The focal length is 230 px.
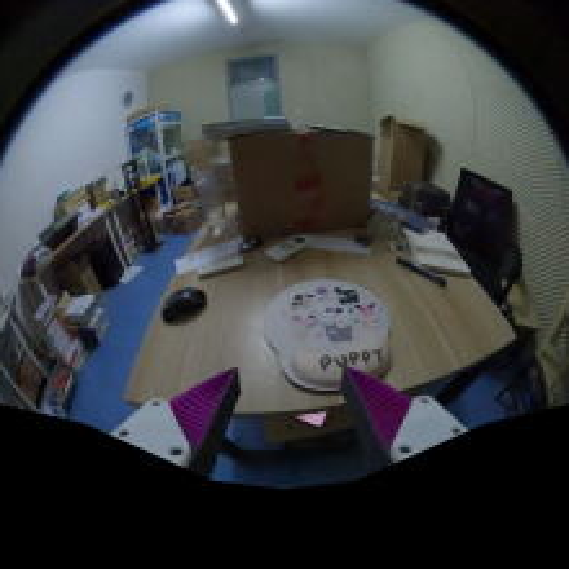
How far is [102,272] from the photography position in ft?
5.71

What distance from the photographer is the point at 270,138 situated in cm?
49.7

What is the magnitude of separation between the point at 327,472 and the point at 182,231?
285.8 centimetres

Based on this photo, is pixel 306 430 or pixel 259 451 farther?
pixel 259 451

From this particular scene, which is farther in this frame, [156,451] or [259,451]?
[259,451]

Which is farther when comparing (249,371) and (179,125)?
(179,125)

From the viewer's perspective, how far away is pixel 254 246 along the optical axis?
62.6 centimetres

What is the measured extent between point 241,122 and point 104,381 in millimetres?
1598

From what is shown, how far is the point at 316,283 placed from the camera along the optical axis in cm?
47.8

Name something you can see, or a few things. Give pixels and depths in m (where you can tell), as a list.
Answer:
- laptop [477,228]
- round printed mat [327,327]: 0.378 m

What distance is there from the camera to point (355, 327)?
1.220ft

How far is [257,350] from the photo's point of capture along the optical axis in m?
0.35

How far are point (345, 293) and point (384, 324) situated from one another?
107mm

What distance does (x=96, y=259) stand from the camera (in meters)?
1.65

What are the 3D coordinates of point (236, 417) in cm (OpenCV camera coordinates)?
(-6.8, 18.9, 27.7)

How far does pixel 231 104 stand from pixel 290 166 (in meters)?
3.63

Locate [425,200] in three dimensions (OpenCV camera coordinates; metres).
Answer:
(1.209, -0.720, 1.565)

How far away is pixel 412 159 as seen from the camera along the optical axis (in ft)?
5.65
